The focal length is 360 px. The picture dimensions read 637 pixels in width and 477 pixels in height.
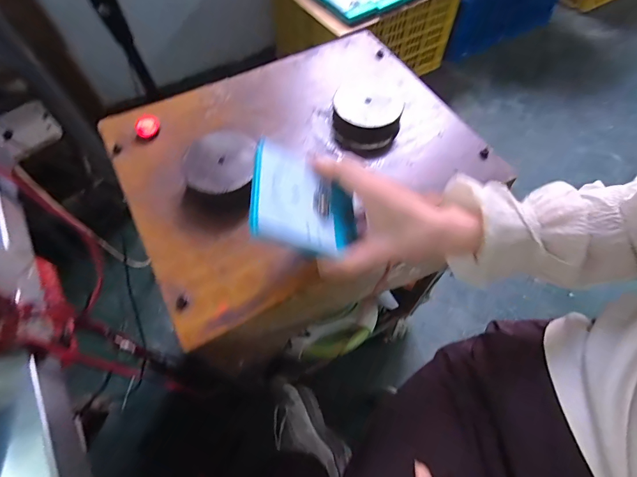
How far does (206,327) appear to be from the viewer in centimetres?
37.4

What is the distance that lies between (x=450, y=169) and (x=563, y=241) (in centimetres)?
18.0

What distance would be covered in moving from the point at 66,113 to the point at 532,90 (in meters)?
1.512

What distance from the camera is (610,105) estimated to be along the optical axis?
133.4cm

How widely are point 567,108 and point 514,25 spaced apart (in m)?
0.375

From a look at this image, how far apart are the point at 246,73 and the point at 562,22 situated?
1.523 m

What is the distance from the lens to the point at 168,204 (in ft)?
1.419

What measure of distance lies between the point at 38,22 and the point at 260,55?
0.714m

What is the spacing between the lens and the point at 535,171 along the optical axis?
4.113 feet

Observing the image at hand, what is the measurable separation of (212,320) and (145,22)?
48.20 inches

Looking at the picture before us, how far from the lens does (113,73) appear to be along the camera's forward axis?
1217 millimetres

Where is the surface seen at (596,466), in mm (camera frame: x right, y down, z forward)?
(229, 188, 298)

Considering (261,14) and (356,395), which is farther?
(261,14)

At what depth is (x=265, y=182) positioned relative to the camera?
32.1 cm

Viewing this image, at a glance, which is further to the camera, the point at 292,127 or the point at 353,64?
the point at 353,64

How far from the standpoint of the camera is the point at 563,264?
1.094ft

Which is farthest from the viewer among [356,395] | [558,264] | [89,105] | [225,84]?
[89,105]

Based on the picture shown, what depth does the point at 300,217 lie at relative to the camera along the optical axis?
326 millimetres

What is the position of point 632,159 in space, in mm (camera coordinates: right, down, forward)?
(1076, -272, 1239)

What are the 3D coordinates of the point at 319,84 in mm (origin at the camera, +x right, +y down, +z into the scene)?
(1, -232, 545)

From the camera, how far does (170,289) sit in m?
0.389

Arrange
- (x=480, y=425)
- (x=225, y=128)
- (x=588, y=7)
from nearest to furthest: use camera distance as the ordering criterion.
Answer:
(x=480, y=425) < (x=225, y=128) < (x=588, y=7)

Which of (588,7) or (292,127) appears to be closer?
(292,127)
